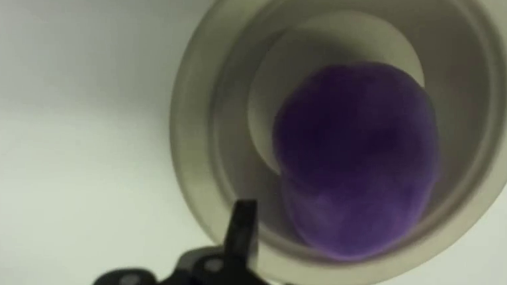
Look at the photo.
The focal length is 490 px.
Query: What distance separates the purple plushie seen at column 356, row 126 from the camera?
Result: Roughly 173 millimetres from the viewpoint.
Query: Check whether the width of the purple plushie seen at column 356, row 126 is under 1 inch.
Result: No.
